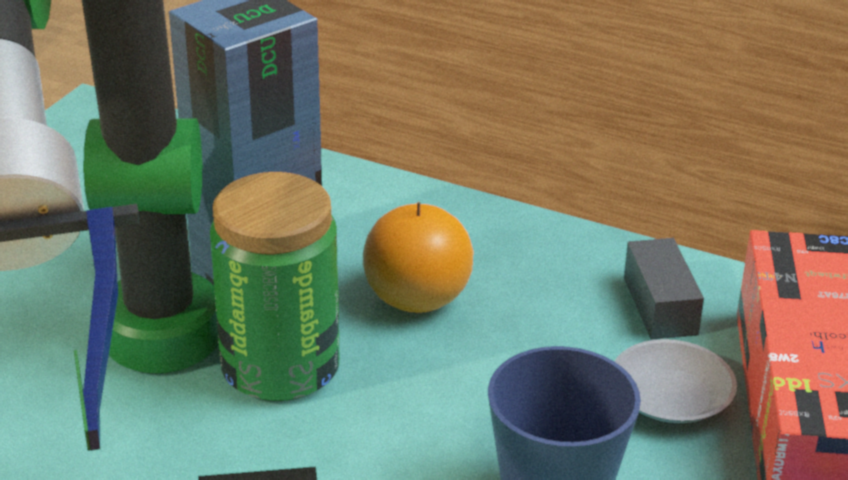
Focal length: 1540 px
Is the bowl at (679, 380) in front of the spot at (816, 223), as seen from the camera? Answer yes or no. -> Yes.
Estimate how far from the lens the block at (663, 288) is. (Unit: cm) Round it. -> 102 centimetres.
Could you estimate how far the spot at (77, 142) is from the camera (cm)? Round it. -> 122 centimetres.
How far away does the jar at (276, 285) sit from the point where this was shot (cm)? Round it. -> 91 centimetres.
